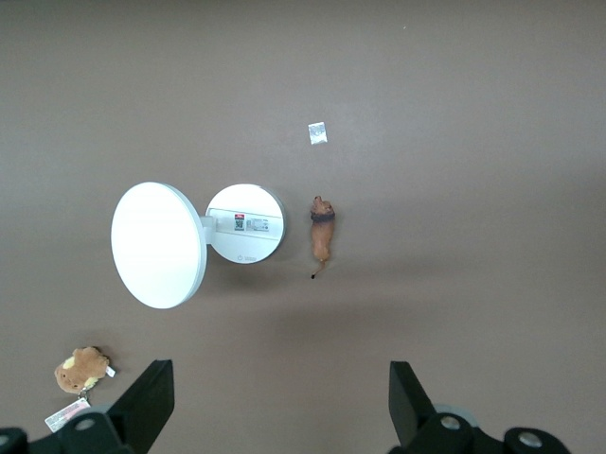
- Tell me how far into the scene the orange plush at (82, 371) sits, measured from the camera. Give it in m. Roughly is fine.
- Approximately 0.58 metres.
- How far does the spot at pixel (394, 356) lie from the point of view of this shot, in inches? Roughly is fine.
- Approximately 23 inches.
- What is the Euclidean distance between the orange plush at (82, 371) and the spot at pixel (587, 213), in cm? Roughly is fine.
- Approximately 81 centimetres.
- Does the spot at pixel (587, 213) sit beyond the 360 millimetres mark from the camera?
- Yes.
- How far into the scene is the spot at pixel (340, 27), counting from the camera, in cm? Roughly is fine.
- Approximately 53 centimetres.
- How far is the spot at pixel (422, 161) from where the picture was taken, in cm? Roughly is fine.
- Approximately 54 centimetres.
